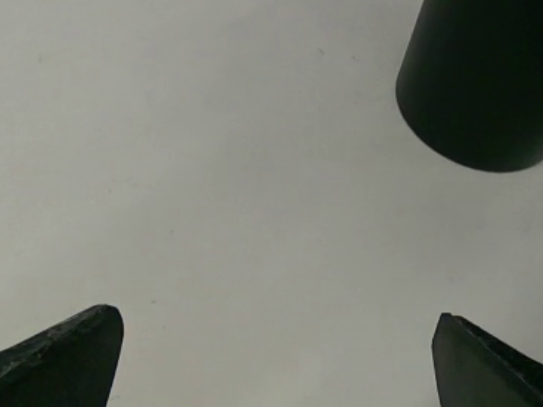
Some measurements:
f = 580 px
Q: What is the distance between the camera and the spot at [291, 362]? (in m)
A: The spot at [291, 362] lies at roughly 0.425 m from the camera.
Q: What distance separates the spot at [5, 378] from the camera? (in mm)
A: The z-distance from the camera to the spot at [5, 378] is 95 mm.
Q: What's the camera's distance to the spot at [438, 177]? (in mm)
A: The distance between the lens and the spot at [438, 177] is 546 mm.
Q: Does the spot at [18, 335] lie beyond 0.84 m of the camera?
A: No.
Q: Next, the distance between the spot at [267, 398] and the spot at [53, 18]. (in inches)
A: The real-world distance between the spot at [267, 398] and the spot at [53, 18] is approximately 17.2 in.
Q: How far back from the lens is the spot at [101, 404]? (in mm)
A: The z-distance from the camera to the spot at [101, 404] is 136 mm.
